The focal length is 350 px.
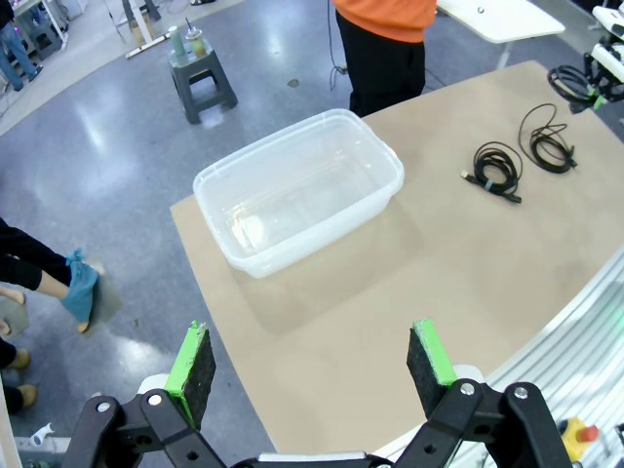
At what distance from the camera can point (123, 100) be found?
7.423 ft

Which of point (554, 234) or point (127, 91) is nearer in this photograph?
point (554, 234)

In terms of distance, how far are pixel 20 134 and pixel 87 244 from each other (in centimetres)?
176.5

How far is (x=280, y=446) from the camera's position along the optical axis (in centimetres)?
49.5

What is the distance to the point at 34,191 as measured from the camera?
1952mm

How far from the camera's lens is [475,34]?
240.8 centimetres

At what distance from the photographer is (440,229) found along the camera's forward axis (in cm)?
64.8

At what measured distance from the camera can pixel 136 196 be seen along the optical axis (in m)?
1.839

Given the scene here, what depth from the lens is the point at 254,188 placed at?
0.678 meters

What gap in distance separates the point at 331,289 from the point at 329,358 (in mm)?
121

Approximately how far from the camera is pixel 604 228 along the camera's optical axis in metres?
0.620

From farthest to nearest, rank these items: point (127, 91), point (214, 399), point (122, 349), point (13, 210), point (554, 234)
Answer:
point (127, 91), point (13, 210), point (122, 349), point (214, 399), point (554, 234)

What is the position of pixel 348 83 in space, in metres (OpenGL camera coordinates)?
(0.244, 1.028, -2.148)

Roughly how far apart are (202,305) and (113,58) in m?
2.603

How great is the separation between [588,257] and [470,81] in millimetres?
565

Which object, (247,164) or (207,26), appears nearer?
(247,164)

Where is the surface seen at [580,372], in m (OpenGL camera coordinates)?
(0.636, -0.312, -0.619)

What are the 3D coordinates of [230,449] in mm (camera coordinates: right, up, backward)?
(-324, -840, -1227)

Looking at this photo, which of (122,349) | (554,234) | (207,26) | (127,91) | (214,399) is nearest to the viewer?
(554,234)

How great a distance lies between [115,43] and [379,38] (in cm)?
320.2

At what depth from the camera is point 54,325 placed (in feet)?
4.963

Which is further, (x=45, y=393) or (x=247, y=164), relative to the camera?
(x=45, y=393)

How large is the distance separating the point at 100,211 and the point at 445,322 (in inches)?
76.49
